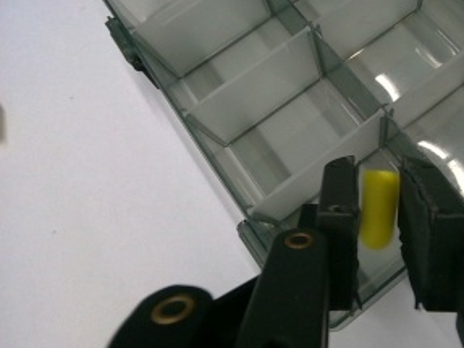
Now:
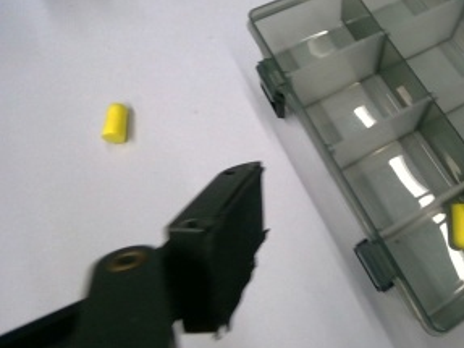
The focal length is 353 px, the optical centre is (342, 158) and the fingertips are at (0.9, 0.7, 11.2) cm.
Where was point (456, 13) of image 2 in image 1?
out of view
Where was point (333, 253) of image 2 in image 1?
[234, 237]
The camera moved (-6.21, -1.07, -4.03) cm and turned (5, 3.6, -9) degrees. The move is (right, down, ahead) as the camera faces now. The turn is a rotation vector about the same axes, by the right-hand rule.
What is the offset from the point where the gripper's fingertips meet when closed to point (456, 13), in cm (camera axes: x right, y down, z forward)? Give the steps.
Match in image 1: out of view, so can't triangulate
Depth ≈ 22.2 cm
Right of the camera ≈ 7.3 cm
Down from the camera ≈ -9.2 cm
From the fingertips = (right, down, depth) - fingertips = (7.3, -9.2, 22.2) - (0.9, 0.7, 11.2) = (6.4, -9.9, 11.0) cm
Between the fingers? no
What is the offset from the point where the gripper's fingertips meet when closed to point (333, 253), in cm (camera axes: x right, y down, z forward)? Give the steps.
Match in image 1: (234, 237)
Lens distortion: small
Without the rotation = (234, 237) rotated by (-5, -3.6, 9) degrees = (192, 252)
Disparity in x = 192 - 333 = -141 px
Pixels from centre = 192 - 342 = -150 px
Depth = (focal length * move right - pixels from centre * move ahead) / disparity = (353 * (-6.21) - (-150) * (-4.03)) / (-141) = (-2192.13 - 604.5) / (-141) = -2796.63 / (-141) = 19.8 cm
Right of the camera = (x - centre x) * depth / focal length = (333 - 342) * 19.8 / 353 = -0.5 cm
Down from the camera = (y - centre y) * depth / focal length = (253 - 158) * 19.8 / 353 = 5.3 cm
From the fingertips = (right, down, depth) - fingertips = (-0.5, 5.3, 19.8) - (0.9, 0.7, 11.2) = (-1.4, 4.6, 8.6) cm
Between the fingers? no
